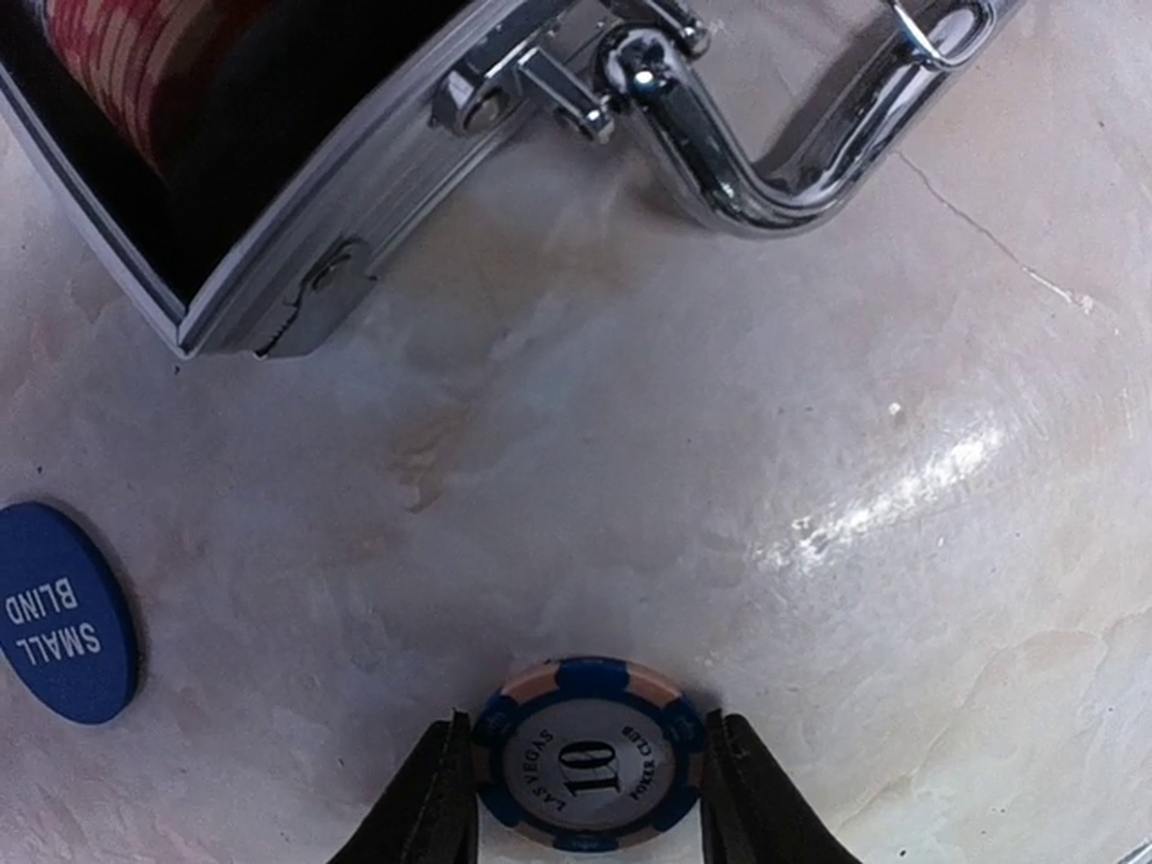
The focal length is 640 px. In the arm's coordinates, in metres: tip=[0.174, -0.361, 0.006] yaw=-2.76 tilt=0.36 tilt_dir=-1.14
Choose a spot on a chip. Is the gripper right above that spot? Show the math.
Chip: pixel (589, 742)
Going straight down, the gripper lands at: (585, 748)
Offset right in the image ≈ 0.001 m
Offset up in the image ≈ 0.004 m
Image right, in the arm's axes = (cos(yaw), sin(yaw)) = (cos(-2.76), sin(-2.76)) = (-0.928, -0.372)
Image up, in the arm's axes = (-sin(yaw), cos(yaw)) = (0.372, -0.928)
Move = offset right × image right + offset up × image up = 0.001 × (-0.928, -0.372) + 0.004 × (0.372, -0.928) = (0.001, -0.004) m
Goal = tip + move = (0.174, -0.361) + (0.001, -0.004) = (0.175, -0.365) m
Distance to move = √(0.001² + (-0.004)²) = 0.004 m
Lined up (within 0.02 m)? 0.004 < 0.02, so yes
